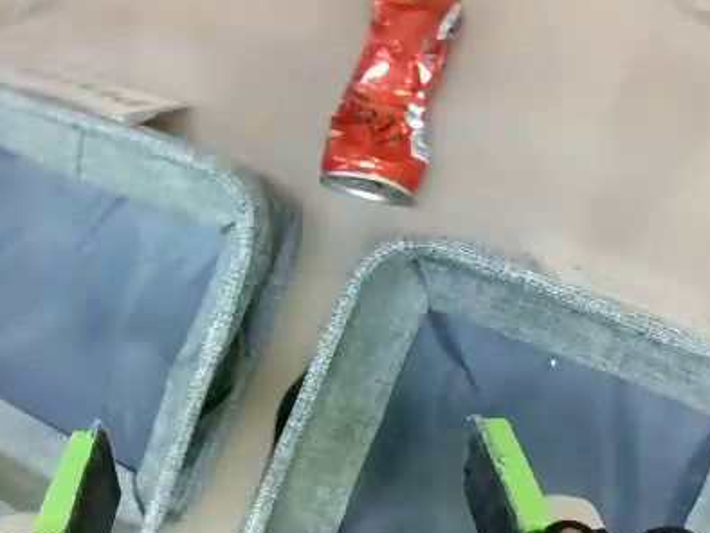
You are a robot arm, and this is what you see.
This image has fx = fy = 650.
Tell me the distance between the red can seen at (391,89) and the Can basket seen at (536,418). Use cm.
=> 19.6 cm
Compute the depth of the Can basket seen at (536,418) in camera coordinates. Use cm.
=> 35.1 cm
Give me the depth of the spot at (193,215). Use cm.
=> 36.5 cm
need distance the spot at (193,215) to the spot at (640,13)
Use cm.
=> 29.7 cm
